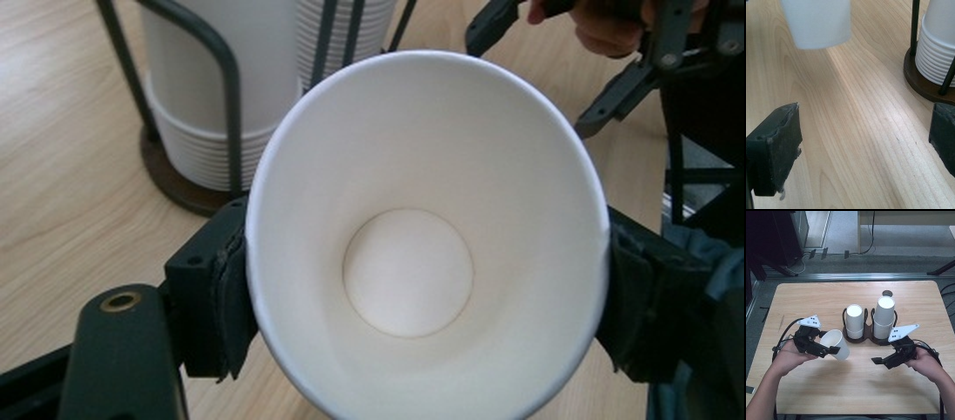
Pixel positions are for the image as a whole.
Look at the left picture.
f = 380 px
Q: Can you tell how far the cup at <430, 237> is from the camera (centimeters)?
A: 12.9 cm
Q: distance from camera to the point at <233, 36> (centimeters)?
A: 14.2 cm
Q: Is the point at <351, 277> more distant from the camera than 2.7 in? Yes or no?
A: yes
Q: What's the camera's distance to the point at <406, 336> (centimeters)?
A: 12.0 cm
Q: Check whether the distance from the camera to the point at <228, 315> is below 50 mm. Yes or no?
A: no
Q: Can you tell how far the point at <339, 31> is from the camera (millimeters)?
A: 233 mm
